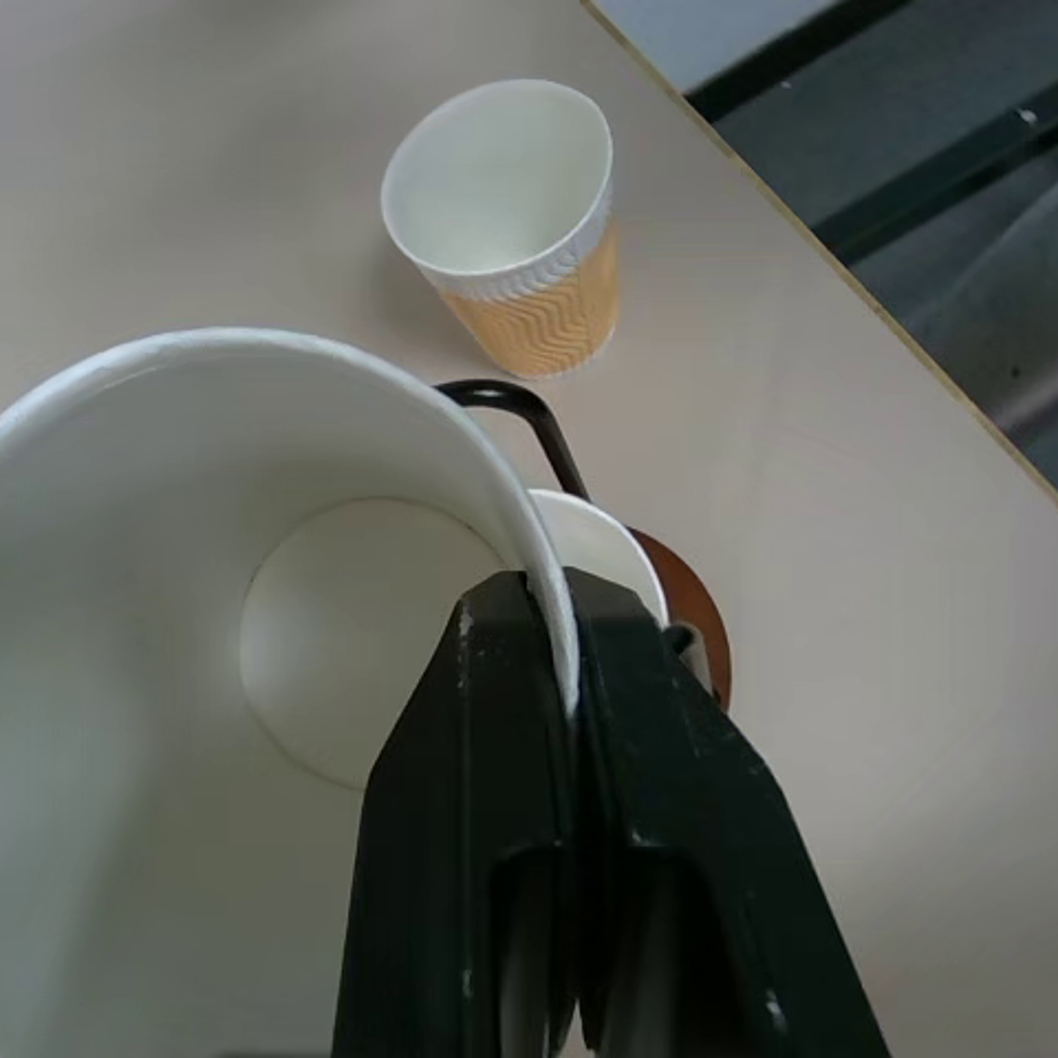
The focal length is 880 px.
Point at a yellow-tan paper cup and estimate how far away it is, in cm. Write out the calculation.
Location: (494, 197)
Edge pixels: (492, 85), (506, 369)
Size in the image = √((506 - 492)² + (369 - 85)²) = 284 px
True size ≈ 9.5 cm
Distance from the camera = focal length · true size / size in the image = 880 · 9.5 / 284 = 29.4 cm
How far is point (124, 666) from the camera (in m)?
0.118
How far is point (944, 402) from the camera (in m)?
0.290
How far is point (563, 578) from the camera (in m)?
0.073
